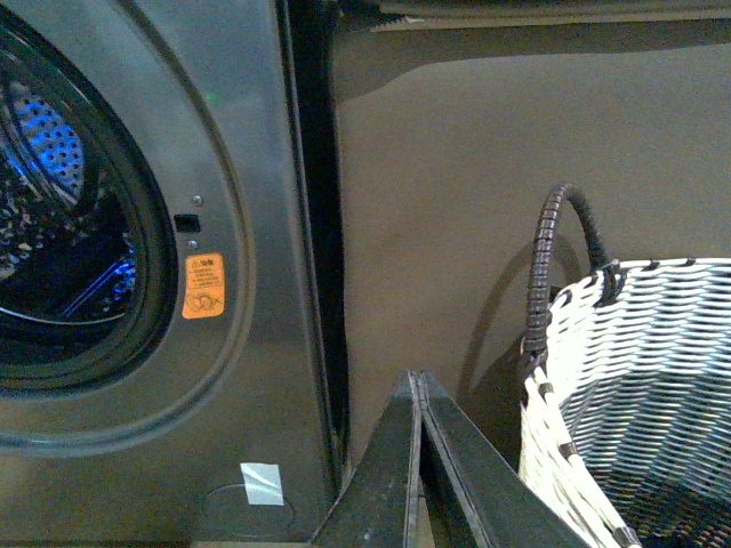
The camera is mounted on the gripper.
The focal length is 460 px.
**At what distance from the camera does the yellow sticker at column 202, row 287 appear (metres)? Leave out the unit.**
0.377

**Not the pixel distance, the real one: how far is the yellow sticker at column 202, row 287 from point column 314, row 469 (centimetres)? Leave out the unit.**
23.7

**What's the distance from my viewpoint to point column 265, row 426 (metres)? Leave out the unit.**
0.454

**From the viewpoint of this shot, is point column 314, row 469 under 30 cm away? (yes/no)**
No

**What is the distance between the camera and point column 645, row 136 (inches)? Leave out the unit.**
12.5

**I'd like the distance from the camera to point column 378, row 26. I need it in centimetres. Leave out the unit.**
29.4

